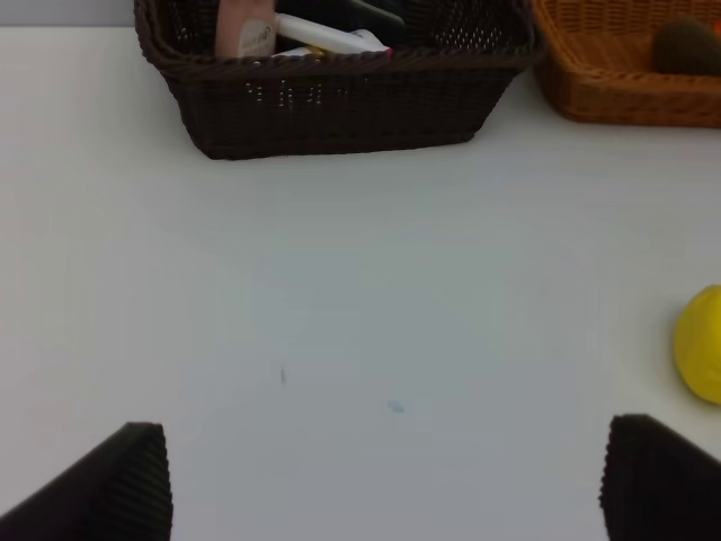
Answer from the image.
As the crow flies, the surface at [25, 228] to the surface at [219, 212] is 5.0 inches.
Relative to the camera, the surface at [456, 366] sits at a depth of 17.7 inches.
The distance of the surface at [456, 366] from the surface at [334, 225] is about 5.6 inches.
